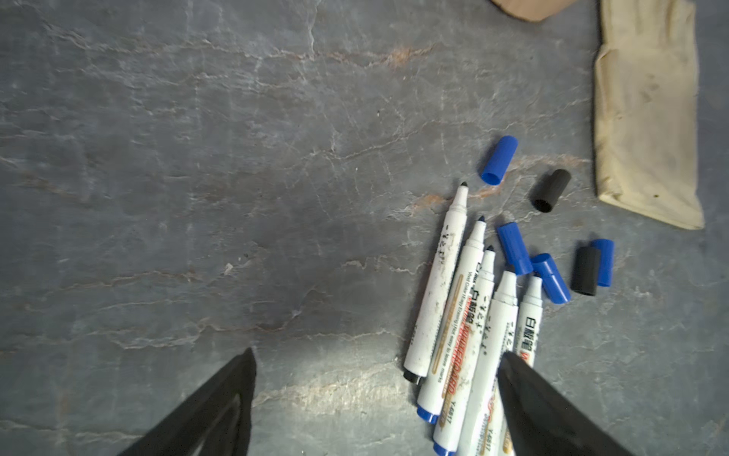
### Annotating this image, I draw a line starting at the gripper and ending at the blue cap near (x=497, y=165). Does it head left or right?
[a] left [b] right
b

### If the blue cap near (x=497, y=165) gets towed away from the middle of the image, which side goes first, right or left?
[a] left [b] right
b

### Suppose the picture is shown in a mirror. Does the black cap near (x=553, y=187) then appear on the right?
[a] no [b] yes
a

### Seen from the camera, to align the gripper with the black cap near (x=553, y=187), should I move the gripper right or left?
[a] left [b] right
b

